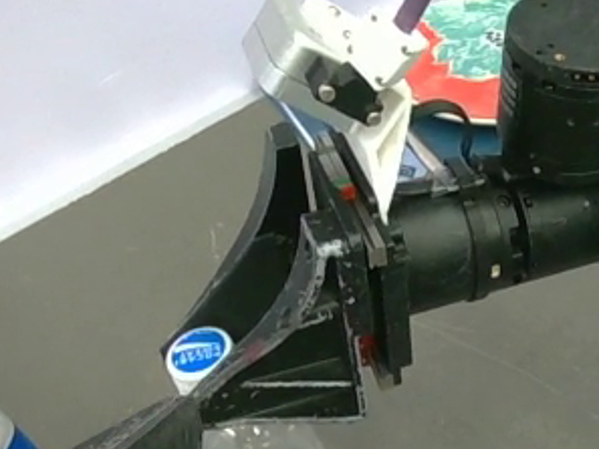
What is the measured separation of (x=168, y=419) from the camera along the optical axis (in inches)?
5.44

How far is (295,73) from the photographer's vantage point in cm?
26.1

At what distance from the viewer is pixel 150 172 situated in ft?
2.54

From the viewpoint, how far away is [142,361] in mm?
618

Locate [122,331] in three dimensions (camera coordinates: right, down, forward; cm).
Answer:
(-13.8, 8.6, 64.3)

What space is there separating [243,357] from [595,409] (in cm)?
32.0

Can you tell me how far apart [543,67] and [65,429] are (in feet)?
1.49

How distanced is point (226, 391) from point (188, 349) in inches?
1.44

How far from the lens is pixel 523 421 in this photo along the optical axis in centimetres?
52.3

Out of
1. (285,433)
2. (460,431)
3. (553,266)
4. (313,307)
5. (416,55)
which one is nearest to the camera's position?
(416,55)

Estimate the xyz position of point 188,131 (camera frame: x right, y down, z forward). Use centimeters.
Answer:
(-10.6, -8.9, 81.4)

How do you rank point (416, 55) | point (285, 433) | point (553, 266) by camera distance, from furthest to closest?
1. point (285, 433)
2. point (553, 266)
3. point (416, 55)

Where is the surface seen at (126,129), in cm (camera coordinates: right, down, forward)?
(-16.3, -8.8, 80.2)

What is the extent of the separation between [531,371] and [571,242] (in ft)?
0.85

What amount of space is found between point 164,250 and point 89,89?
170mm

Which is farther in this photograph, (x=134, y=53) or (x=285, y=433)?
(x=134, y=53)

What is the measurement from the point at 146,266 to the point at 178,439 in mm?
557

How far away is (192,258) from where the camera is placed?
2.255ft

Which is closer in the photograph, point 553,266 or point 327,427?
point 553,266

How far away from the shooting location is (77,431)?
0.58 m

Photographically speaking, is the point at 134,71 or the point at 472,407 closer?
the point at 472,407

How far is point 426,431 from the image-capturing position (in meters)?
0.53

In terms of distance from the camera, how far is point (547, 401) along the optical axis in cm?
53.0
